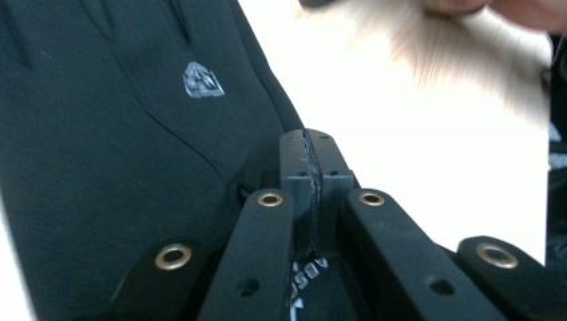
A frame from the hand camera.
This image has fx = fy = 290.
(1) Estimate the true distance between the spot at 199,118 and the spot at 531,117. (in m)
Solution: About 0.222 m.
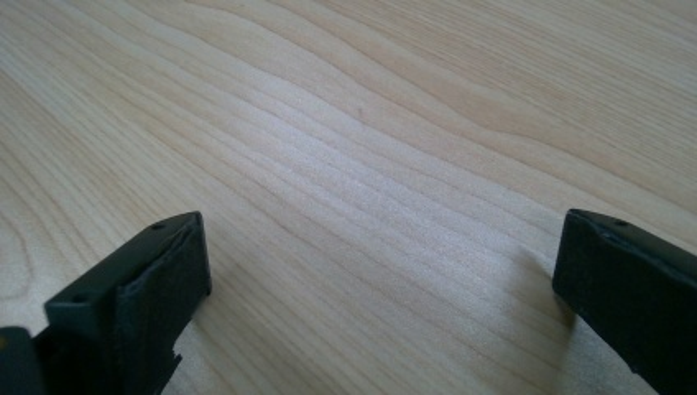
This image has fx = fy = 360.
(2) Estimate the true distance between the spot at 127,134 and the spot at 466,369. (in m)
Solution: About 0.126 m.
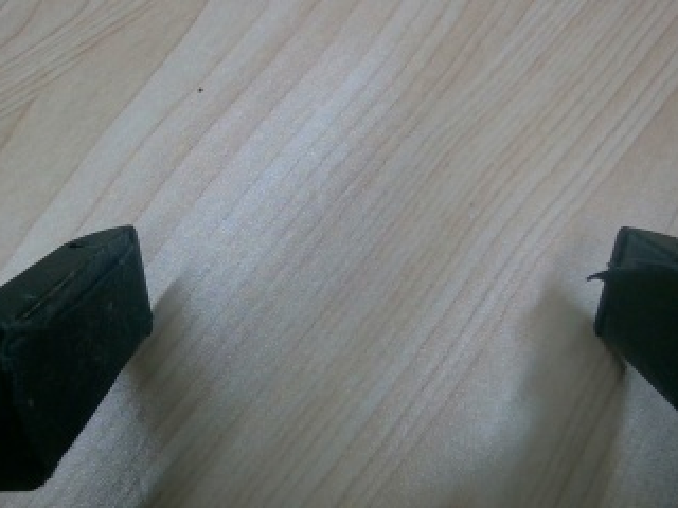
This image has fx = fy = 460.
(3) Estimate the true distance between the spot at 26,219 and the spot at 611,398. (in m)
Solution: About 0.131 m.
